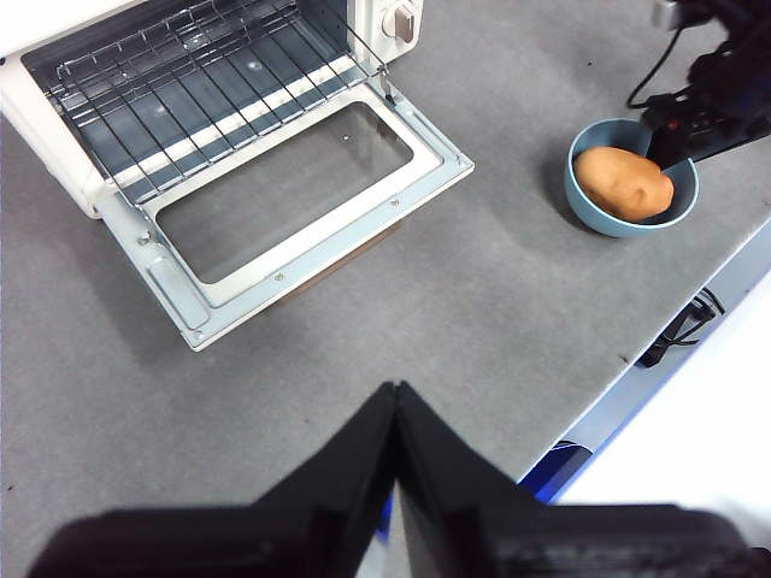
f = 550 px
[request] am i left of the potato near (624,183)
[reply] yes
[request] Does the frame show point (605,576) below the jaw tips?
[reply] yes
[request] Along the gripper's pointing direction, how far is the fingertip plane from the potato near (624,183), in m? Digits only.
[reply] 0.386
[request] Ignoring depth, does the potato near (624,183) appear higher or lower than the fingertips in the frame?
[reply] higher
